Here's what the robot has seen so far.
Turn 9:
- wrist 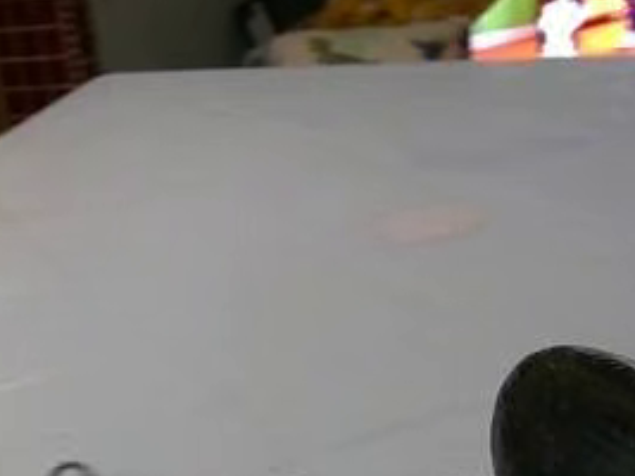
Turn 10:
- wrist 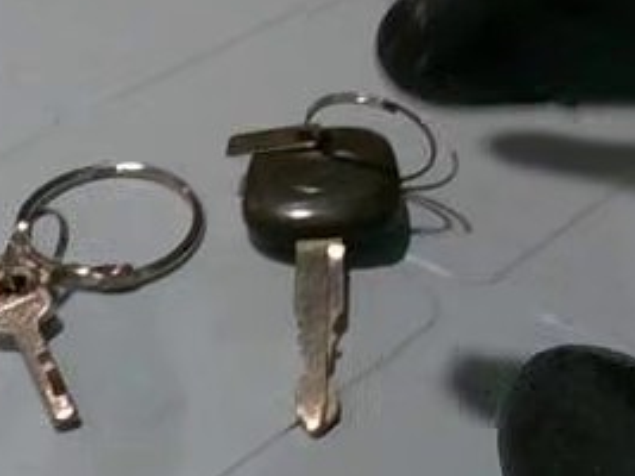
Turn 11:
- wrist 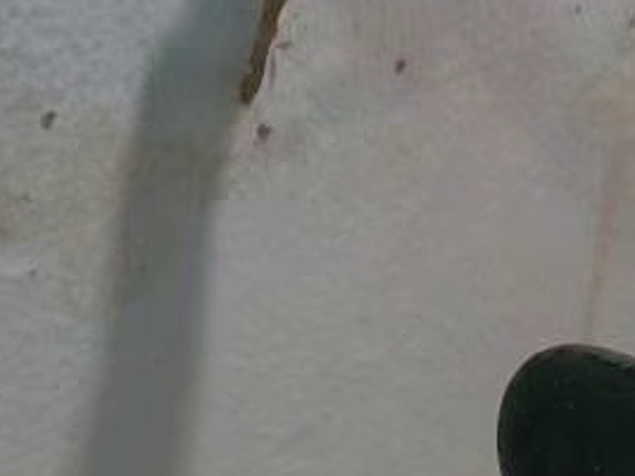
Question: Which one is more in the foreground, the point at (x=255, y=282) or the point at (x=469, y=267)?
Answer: The point at (x=255, y=282)

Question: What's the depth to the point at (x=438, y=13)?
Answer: 304 millimeters

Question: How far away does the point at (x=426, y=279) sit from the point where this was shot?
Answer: 347 millimeters

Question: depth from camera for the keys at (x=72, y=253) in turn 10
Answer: 210 millimeters

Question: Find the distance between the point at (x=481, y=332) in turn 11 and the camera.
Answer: 382 millimeters

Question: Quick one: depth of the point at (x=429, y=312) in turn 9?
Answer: 450 millimeters

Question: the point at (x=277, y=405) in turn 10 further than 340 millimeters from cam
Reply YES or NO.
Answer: NO

